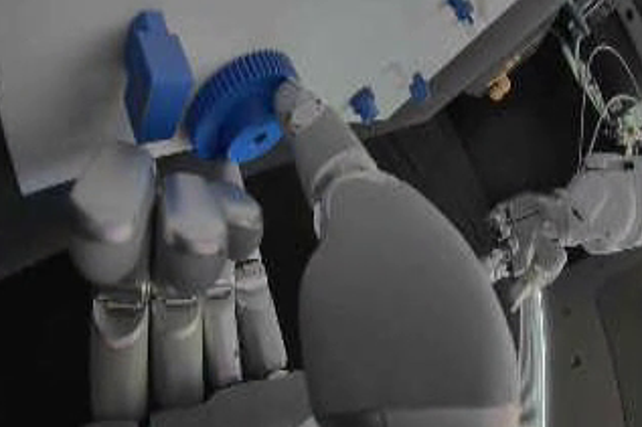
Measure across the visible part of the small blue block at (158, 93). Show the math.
True span ~ 3.1 cm
Edges: (158, 13), (158, 140)
Span in the image = 140 - 13 = 127 px
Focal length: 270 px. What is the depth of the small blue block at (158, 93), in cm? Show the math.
Depth = focal length * true span / span in the image = 270 * 3.1 / 127 = 6.6 cm
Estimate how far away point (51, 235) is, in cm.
12.9
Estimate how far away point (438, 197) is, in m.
1.469
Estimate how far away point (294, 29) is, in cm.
11.1
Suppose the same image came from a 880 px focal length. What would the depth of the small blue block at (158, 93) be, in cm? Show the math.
Depth = focal length * true span / span in the image = 880 * 3.1 / 127 = 21.5 cm
